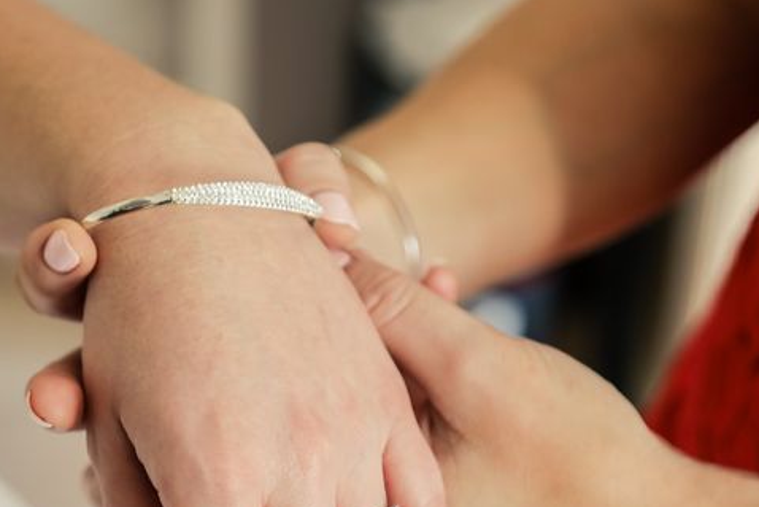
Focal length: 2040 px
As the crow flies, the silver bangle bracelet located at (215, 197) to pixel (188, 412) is 6.6 centimetres.
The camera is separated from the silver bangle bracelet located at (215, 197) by 53.6 centimetres.
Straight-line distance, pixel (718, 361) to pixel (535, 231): 7.5 centimetres.
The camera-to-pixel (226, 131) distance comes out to 56.0 centimetres.
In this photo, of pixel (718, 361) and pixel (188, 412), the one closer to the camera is pixel (188, 412).
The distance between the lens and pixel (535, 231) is 68.5 centimetres.
